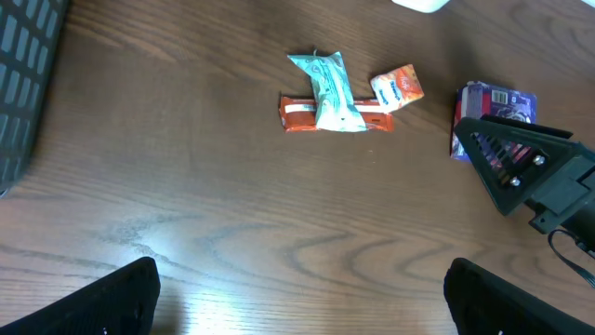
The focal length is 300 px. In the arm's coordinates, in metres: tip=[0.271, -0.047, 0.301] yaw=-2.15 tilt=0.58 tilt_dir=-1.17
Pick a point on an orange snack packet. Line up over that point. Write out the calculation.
Orange snack packet: pixel (296, 108)
Going straight down, the gripper lands at: (215, 197)
Offset right in the image ~ 0.099 m
Offset up in the image ~ 0.119 m
Image right, in the arm's axes = (cos(yaw), sin(yaw)) = (cos(-2.15), sin(-2.15)) = (-0.547, -0.837)
Image up, in the arm's axes = (-sin(yaw), cos(yaw)) = (0.837, -0.547)
Move = offset right * image right + offset up * image up = 0.099 * (-0.547, -0.837) + 0.119 * (0.837, -0.547) = (0.045, -0.148) m
Goal = tip + move = (0.271, -0.047) + (0.045, -0.148) = (0.316, -0.195) m
Length of the move = sqrt(0.045**2 + (-0.148)**2) = 0.155 m
Lined up to begin with (within 0.02 m)? 0.155 >= 0.02, so no
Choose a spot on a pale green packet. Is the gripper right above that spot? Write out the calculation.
Pale green packet: pixel (339, 117)
Going straight down, the gripper lands at: (215, 197)
Offset right in the image ~ 0.143 m
Offset up in the image ~ 0.102 m
Image right, in the arm's axes = (cos(yaw), sin(yaw)) = (cos(-2.15), sin(-2.15)) = (-0.547, -0.837)
Image up, in the arm's axes = (-sin(yaw), cos(yaw)) = (0.837, -0.547)
Move = offset right * image right + offset up * image up = 0.143 * (-0.547, -0.837) + 0.102 * (0.837, -0.547) = (0.007, -0.175) m
Goal = tip + move = (0.271, -0.047) + (0.007, -0.175) = (0.278, -0.222) m
Length of the move = sqrt(0.007**2 + (-0.175)**2) = 0.175 m
Lined up (within 0.02 m)? 0.175 >= 0.02, so no
